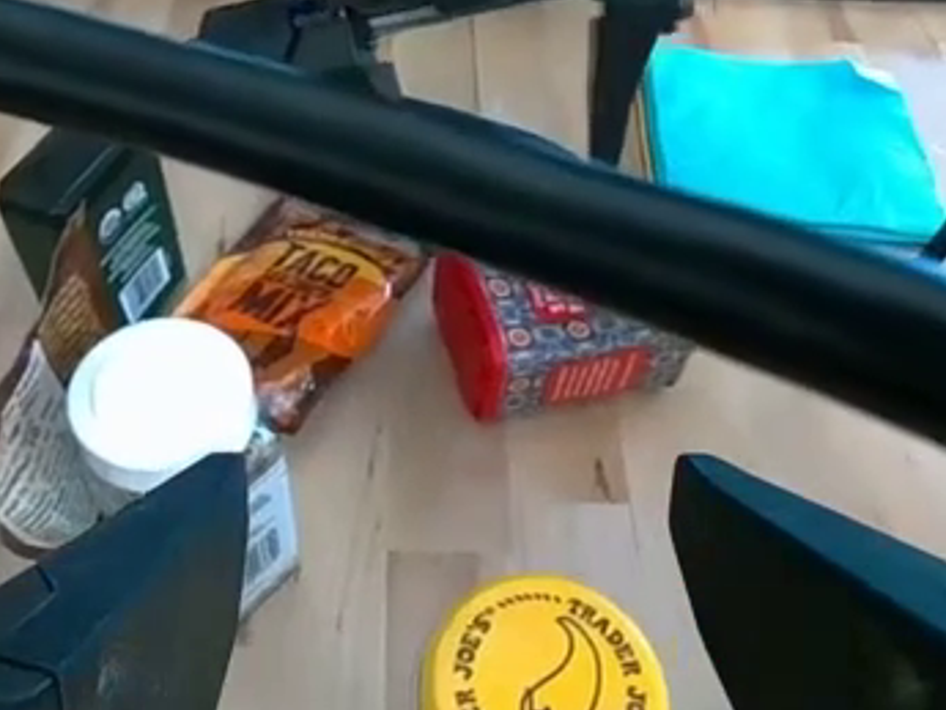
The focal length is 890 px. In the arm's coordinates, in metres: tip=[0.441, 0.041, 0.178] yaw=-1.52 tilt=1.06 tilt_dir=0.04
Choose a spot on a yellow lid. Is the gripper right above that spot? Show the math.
Yellow lid: at (544, 694)
Spot straight below the gripper: (425, 701)
Gap right in the picture ≈ 0.023 m
Gap up in the picture ≈ 0.002 m
Picture right, in the arm's axes = (cos(yaw), sin(yaw)) = (cos(-1.52), sin(-1.52)) = (0.051, -0.999)
Picture up, in the arm's axes = (-sin(yaw), cos(yaw)) = (0.999, 0.051)
Move = gap right * picture right + gap up * picture up = 0.023 * (0.051, -0.999) + 0.002 * (0.999, 0.051) = (0.003, -0.023) m
New position = tip + move = (0.441, 0.041) + (0.003, -0.023) = (0.444, 0.018) m
Length of the move = sqrt(0.003^2 + (-0.023)^2) = 0.023 m
Lined up (within 0.02 m)? 0.023 >= 0.02, so no
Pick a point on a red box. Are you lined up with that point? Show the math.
Red box: at (544, 352)
Spot straight below the gripper: (425, 701)
Gap right in the picture ≈ 0.049 m
Gap up in the picture ≈ 0.137 m
Picture right, in the arm's axes = (cos(yaw), sin(yaw)) = (cos(-1.52), sin(-1.52)) = (0.051, -0.999)
Picture up, in the arm's axes = (-sin(yaw), cos(yaw)) = (0.999, 0.051)
Move = gap right * picture right + gap up * picture up = 0.049 * (0.051, -0.999) + 0.137 * (0.999, 0.051) = (0.139, -0.042) m
New position = tip + move = (0.441, 0.041) + (0.139, -0.042) = (0.580, -0.001) m
Length of the move = sqrt(0.139^2 + (-0.042)^2) = 0.145 m
Lined up (within 0.02 m)? 0.145 >= 0.02, so no
